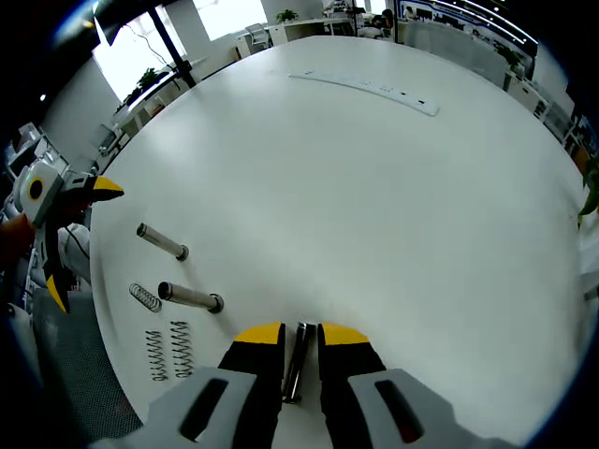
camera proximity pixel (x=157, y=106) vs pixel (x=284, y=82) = Pixel (x=284, y=82).
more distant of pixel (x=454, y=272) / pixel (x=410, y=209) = Pixel (x=410, y=209).
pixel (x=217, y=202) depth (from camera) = 7.5 inches.
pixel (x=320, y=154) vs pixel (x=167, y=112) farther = Pixel (x=167, y=112).
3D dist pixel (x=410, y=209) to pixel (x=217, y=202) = 7.2 inches.
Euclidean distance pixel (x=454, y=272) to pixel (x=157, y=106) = 180.3 inches.
